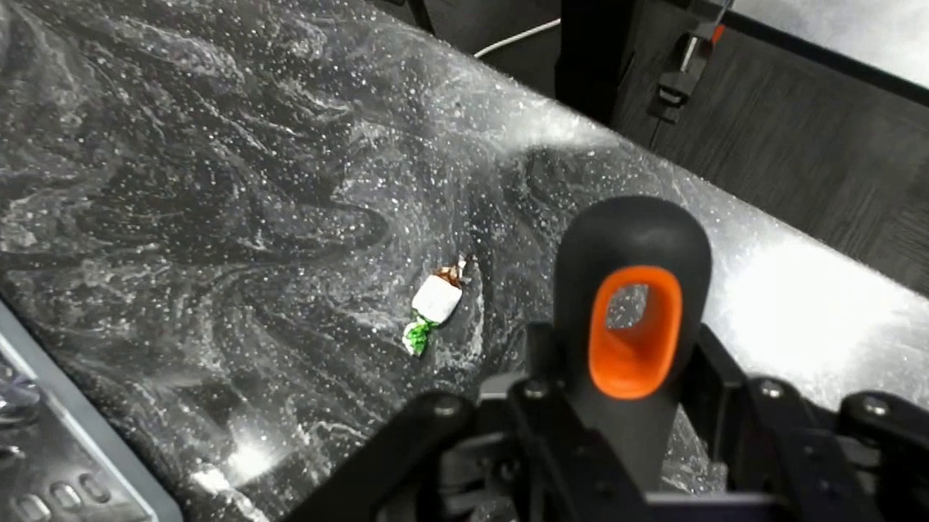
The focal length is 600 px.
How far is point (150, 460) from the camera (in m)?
0.343
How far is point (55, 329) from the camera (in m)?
0.354
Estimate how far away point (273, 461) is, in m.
0.337
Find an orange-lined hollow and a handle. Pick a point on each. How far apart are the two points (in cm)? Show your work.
Orange-lined hollow: pixel (629, 351), depth ≈ 15.7 cm
Handle: pixel (633, 238), depth ≈ 13.8 cm
Difference in the image plane ≈ 2.8 cm
Depth difference = 15.7 − 13.8 = 1.9 cm
Straight-line distance = √(difference in the image plane² + depth difference²) = √(2.8² + 1.9²) = 3.4 cm
